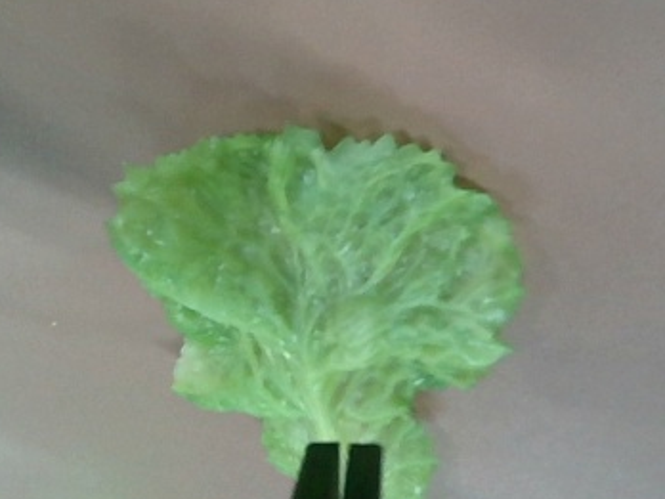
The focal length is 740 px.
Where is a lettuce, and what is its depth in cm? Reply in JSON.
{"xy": [335, 283], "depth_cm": 18.4}
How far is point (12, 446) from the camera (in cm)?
31.3
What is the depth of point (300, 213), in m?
0.18
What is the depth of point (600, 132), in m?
0.17
